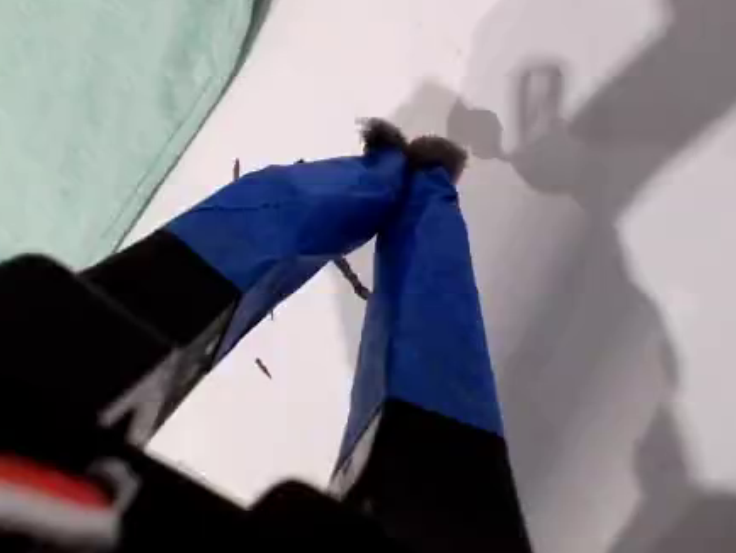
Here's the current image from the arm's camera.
Prompt: In the actual world, the surface at (699, 508) is how far from the surface at (621, 416) (cm)? Reply in plain English.
Response: Close to 2.1 cm.

Prompt: In the actual world, the surface at (273, 29) is how far from the surface at (436, 77) (cm)? Reply in plain English.
Response: Close to 4.9 cm.

Prompt: In the actual world, the surface at (567, 504) is how far from the surface at (723, 421) (cm)? Reply in plain English.
Response: Close to 4.1 cm.

Prompt: The surface at (723, 421) — depth (cm)? Reply in plain English.
Response: Somewhere near 15.1 cm.

Prompt: In this photo, does the surface at (273, 29) lie less than 40 cm from the point the shot was taken from?
Response: Yes

Prompt: Could you estimate how far the surface at (436, 77) is from the camera (cm)? Reply in plain English.
Response: Approximately 17.2 cm.

